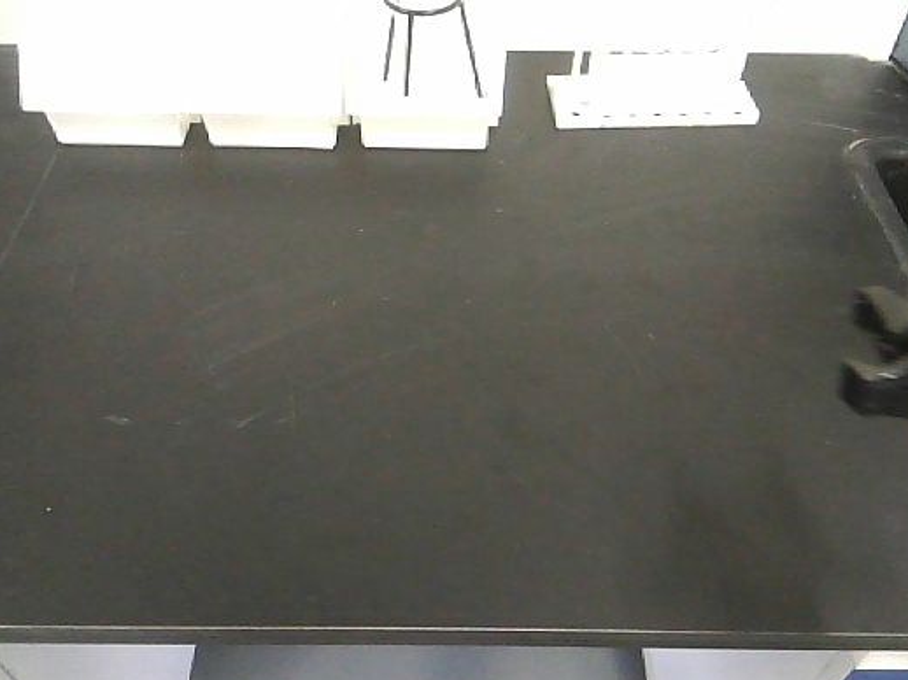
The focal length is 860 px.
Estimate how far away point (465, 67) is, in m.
1.011
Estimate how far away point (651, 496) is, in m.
0.623
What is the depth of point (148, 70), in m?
0.995
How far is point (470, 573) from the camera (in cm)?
58.5
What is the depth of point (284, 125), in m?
0.877
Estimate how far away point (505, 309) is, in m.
0.757
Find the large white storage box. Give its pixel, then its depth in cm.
(74, 56), 92.7 cm
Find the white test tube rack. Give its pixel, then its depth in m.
(619, 88), 0.935 m
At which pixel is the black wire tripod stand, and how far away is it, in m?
(467, 34), 1.015 m
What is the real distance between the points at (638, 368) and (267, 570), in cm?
33.3
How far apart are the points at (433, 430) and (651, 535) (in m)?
0.180
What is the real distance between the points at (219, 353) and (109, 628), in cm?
24.6
